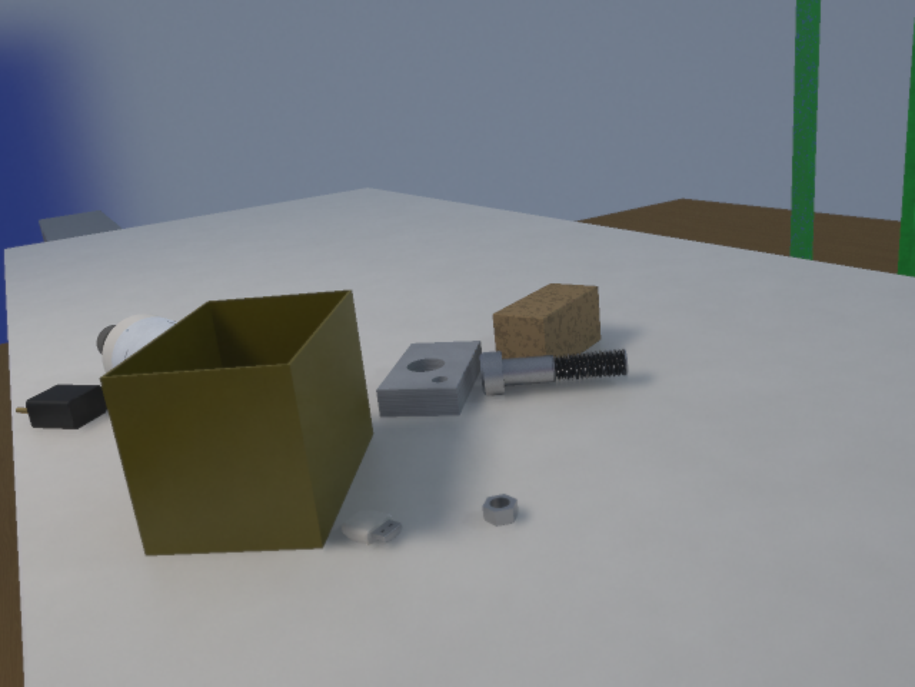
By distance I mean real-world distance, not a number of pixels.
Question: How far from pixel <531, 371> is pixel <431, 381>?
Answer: ~3 in

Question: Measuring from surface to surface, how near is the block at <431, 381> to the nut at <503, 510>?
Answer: ~5 in

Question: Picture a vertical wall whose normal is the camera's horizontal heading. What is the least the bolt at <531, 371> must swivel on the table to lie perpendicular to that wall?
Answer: ~86 degrees

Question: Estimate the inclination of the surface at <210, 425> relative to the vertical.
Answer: ~0 degrees

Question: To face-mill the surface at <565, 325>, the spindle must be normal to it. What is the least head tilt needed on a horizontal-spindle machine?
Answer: ~0 degrees

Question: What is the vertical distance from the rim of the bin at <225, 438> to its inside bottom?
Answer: ~4 in

